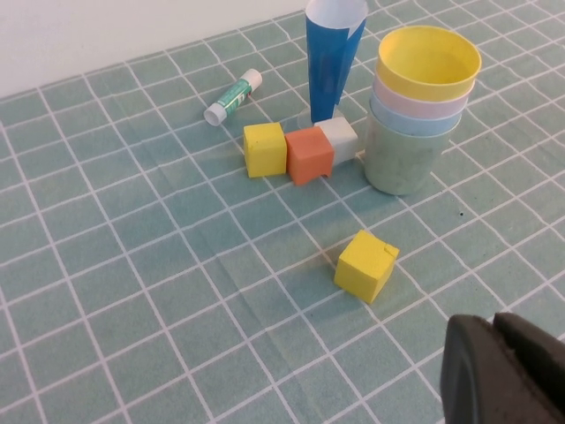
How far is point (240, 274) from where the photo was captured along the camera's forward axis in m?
0.436

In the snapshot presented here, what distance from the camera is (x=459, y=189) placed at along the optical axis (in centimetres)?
50.6

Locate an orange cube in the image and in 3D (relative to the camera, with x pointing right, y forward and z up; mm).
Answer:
(308, 154), at (22, 476, 56)

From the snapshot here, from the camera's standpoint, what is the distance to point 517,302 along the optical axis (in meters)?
0.431

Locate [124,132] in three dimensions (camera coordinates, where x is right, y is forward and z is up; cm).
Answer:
(-15.8, 53.7, 8.5)

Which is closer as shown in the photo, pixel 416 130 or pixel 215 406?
pixel 215 406

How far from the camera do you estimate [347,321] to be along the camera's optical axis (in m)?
0.413

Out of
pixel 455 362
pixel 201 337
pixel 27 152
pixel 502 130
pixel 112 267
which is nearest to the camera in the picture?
pixel 455 362

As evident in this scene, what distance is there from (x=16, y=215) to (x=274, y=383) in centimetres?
26.7

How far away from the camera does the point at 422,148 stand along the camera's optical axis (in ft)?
1.422

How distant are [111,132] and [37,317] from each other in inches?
8.09

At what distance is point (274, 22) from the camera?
0.674 m

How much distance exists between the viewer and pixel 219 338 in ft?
1.313

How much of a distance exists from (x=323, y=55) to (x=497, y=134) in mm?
213

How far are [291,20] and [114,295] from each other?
427mm

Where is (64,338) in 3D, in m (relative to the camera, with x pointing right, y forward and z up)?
(-0.161, 0.396, -0.089)

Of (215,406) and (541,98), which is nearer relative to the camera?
(215,406)

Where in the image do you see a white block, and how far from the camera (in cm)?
(338,139), 50.0 cm

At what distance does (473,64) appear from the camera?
1.344ft
